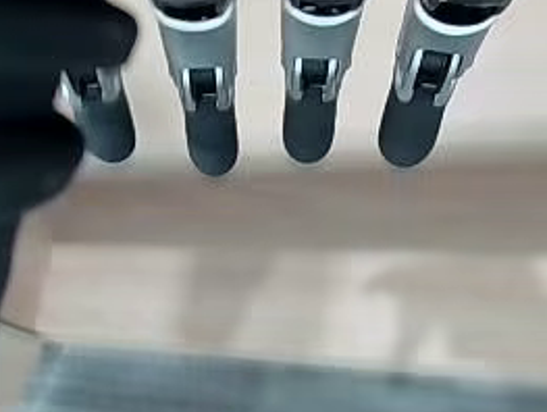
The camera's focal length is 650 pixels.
### Tell me the distance from the viewpoint to the point at (410,333). No need to be exact. Don't use digits.
Five hundred seventy-five millimetres.

### What distance is the point at (356,17) from the camera at? No need to be exact. Don't use digits.
One hundred forty-nine millimetres.

### Range to the point at (7,21)? No need to be exact. Don't use digits.
Sixty-five millimetres.

### Which sits closer to the camera, the point at (335,259) or the point at (82,221), in this frame?
The point at (335,259).

### Give me the range from the camera to the point at (200,155). No need to be exact. Don't use digits.
One hundred eighty millimetres.

### Report the depth value at the point at (471,263). No need to be exact. Don't use digits.
Five hundred eighty millimetres.

### How far from the point at (7,21) is the point at (335,259)? No need to be exact. Don't use digits.
Five hundred sixty-four millimetres.

